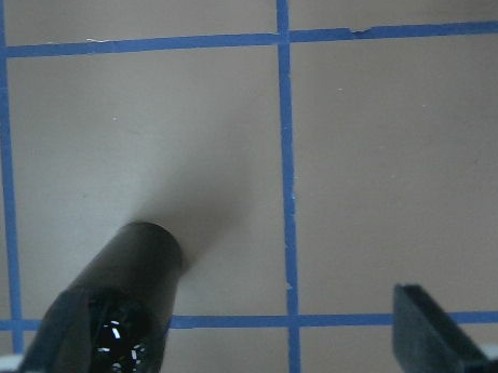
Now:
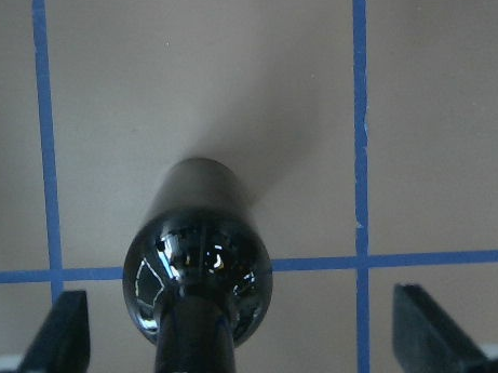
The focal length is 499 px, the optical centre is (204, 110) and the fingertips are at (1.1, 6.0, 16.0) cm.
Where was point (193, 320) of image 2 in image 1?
out of view
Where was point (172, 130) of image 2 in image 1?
[118, 196]
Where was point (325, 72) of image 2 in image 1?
[255, 146]
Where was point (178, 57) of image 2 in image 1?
[124, 131]
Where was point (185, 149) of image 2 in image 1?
[129, 214]
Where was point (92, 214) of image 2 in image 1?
[48, 270]
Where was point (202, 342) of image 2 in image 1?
out of view
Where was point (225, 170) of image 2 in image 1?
[164, 233]
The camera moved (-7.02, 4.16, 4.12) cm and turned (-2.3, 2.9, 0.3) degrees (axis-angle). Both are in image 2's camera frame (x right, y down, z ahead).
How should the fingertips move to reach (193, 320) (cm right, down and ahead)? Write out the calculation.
Match in image 1: out of view, so can't triangulate
Depth by eye ≈ 18.9 cm
Right of the camera = (x − centre x) × depth ÷ focal length = (193 − 204) × 18.9 ÷ 499 = -0.4 cm
Down from the camera = (y − centre y) × depth ÷ focal length = (320 − 110) × 18.9 ÷ 499 = 8.0 cm
Offset = (right, down, depth) − fingertips = (-0.4, 8.0, 18.9) − (1.1, 6.0, 16.0) = (-1.5, 2.0, 2.9) cm
Would closing now pinch that exact spot? no
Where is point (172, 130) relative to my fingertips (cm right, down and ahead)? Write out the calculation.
Match in image 1: (118, 196)
Lens distortion: small
Without the rotation = (118, 196) rotated by (2.3, -2.9, -0.3) degrees = (93, 177)
Disparity in x = 93 − 172 = -79 px
Pixels from centre = 93 − 204 = -111 px
Depth = (focal length × move right − pixels from centre × move ahead) ÷ disparity = (499 × (-7.02) − (-111) × 4.12) ÷ (-79) = (-3502.98 − (-457.32)) ÷ (-79) = -3045.66 ÷ (-79) = 38.6 cm
Right of the camera = (x − centre x) × depth ÷ focal length = (172 − 204) × 38.6 ÷ 499 = -2.5 cm
Down from the camera = (y − centre y) × depth ÷ focal length = (130 − 110) × 38.6 ÷ 499 = 1.5 cm
Offset = (right, down, depth) − fingertips = (-2.5, 1.5, 38.6) − (1.1, 6.0, 16.0) = (-3.6, -4.5, 22.6) cm
Would closing now pinch that exact spot? no
